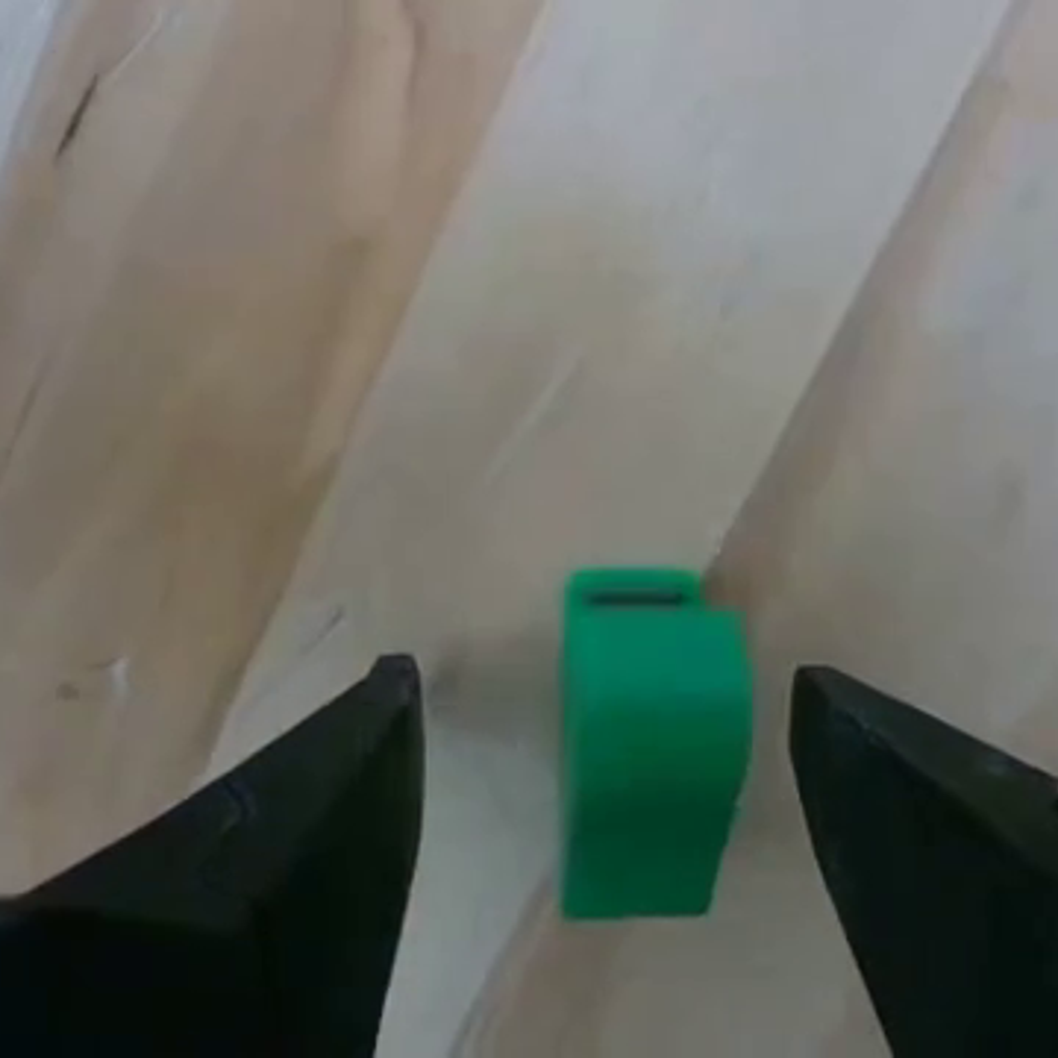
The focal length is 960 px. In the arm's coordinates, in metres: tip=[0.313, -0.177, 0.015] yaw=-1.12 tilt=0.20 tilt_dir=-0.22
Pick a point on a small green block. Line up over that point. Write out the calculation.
Small green block: pixel (650, 733)
Where the gripper would land: (613, 704)
Offset right in the picture ≈ 0.002 m
Offset up in the picture ≈ 0.001 m
Picture right, in the arm's axes = (cos(yaw), sin(yaw)) = (cos(-1.12), sin(-1.12)) = (0.436, -0.900)
Picture up, in the arm's axes = (-sin(yaw), cos(yaw)) = (0.900, 0.436)
Move = offset right · picture right + offset up · picture up = 0.002 · (0.436, -0.900) + 0.001 · (0.900, 0.436) = (0.002, -0.001) m
Goal = tip + move = (0.313, -0.177) + (0.002, -0.001) = (0.315, -0.178) m
Distance to move = √(0.002² + (-0.001)²) = 0.002 m
Lined up before the move (within 0.02 m)? 0.002 < 0.02, so yes
